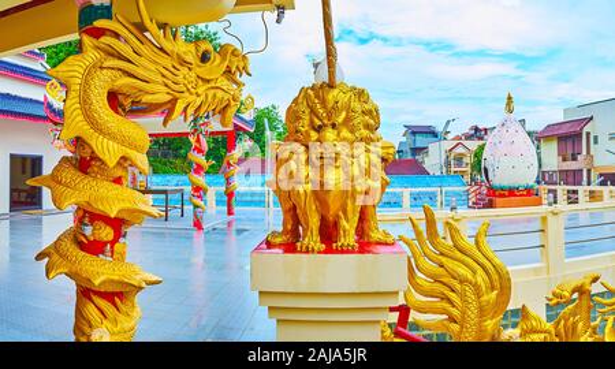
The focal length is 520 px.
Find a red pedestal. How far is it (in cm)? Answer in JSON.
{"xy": [331, 250], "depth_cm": 280.7}
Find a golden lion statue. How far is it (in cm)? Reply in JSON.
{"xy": [331, 170], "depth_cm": 284.4}
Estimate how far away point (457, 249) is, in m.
3.020
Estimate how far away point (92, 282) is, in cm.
274.1
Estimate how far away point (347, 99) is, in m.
2.907
